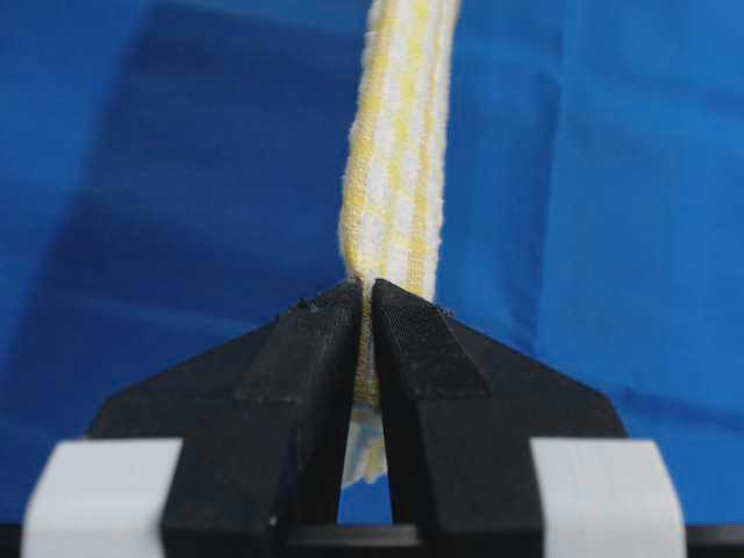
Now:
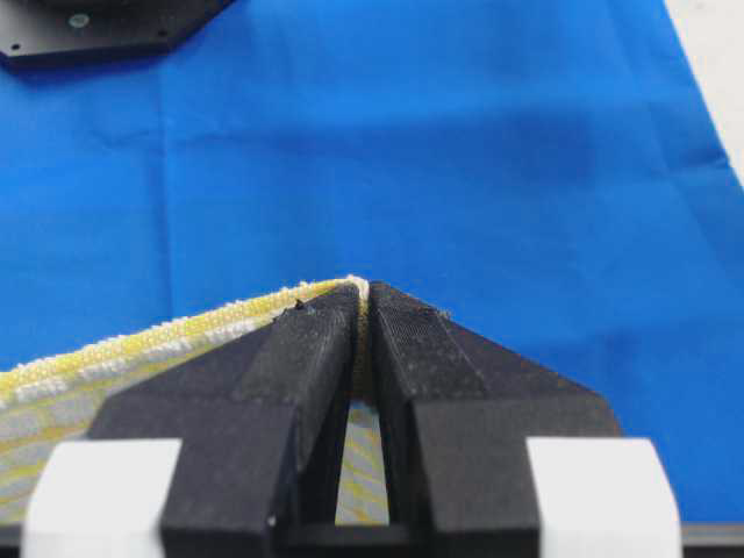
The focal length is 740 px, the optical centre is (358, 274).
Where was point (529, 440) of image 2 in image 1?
on the gripper
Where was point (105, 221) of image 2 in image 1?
out of view
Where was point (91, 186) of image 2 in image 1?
out of view
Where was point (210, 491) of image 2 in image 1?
on the gripper
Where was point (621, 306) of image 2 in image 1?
out of view
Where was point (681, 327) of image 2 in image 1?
out of view
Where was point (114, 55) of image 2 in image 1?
out of view
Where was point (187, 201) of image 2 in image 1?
out of view
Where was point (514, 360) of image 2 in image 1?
on the gripper
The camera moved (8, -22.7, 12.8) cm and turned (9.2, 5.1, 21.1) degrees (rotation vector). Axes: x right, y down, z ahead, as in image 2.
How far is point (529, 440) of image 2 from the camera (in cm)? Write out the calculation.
In image 1: it moves with the camera, so can't triangulate
Depth ≈ 8.7 cm
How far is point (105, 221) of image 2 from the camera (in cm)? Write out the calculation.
In image 1: out of view, so can't triangulate
Depth ≈ 35.5 cm
